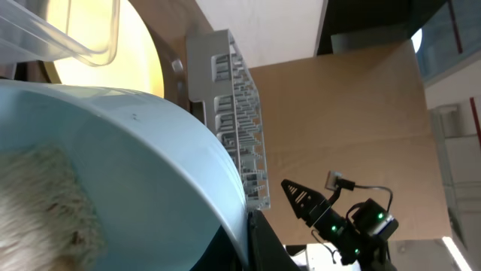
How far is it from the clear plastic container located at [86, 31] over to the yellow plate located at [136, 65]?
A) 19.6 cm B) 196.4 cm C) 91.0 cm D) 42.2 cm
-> A
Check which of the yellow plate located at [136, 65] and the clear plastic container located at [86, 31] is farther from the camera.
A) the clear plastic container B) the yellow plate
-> B
